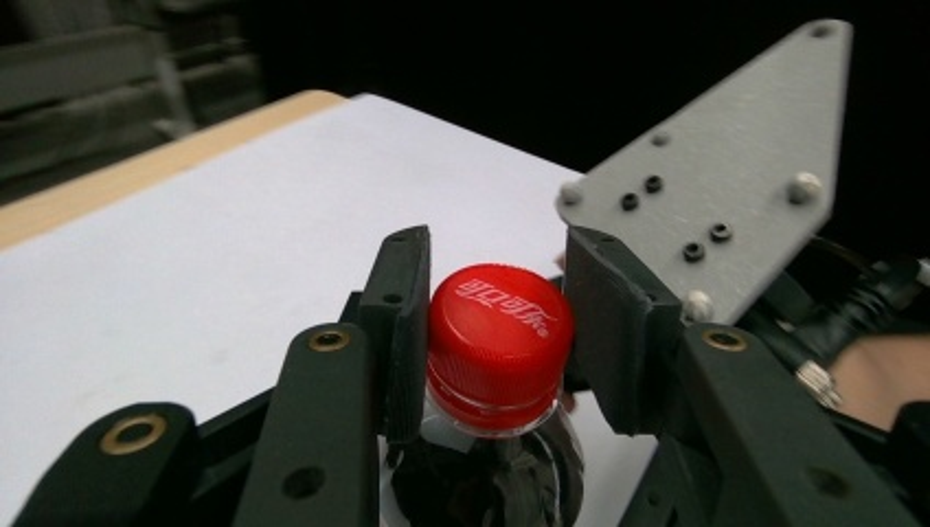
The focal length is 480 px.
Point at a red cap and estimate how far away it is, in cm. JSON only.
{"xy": [501, 323], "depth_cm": 9.6}
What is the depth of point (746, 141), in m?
0.125
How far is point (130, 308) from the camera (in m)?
0.343
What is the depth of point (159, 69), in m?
1.541
